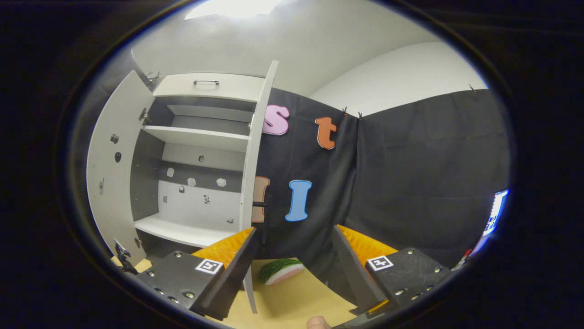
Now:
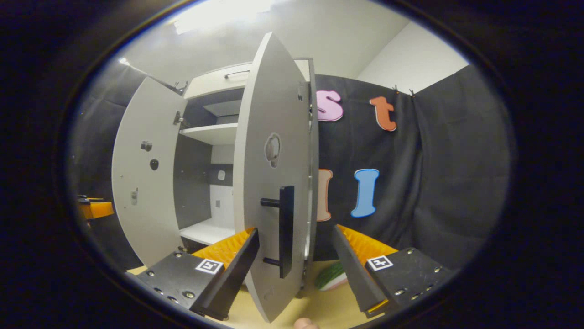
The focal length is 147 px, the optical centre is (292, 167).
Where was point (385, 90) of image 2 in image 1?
[334, 111]
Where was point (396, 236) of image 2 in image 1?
[328, 240]
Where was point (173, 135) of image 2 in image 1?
[136, 130]
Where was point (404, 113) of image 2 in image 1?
[346, 134]
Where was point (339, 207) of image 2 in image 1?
[274, 211]
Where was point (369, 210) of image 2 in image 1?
[302, 216]
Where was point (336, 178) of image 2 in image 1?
[272, 185]
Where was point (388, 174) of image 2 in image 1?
[320, 187]
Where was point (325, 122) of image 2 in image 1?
[270, 135]
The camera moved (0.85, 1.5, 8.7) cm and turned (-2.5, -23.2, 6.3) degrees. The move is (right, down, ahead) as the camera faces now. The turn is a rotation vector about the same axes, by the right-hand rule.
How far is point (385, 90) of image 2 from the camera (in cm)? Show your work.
Same point in image 1: (334, 111)
Lens distortion: too large to triangulate
Estimated depth ~ 74.9 cm
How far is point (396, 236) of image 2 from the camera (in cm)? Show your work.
Same point in image 1: (328, 240)
Lens distortion: too large to triangulate
Estimated depth ~ 65.3 cm
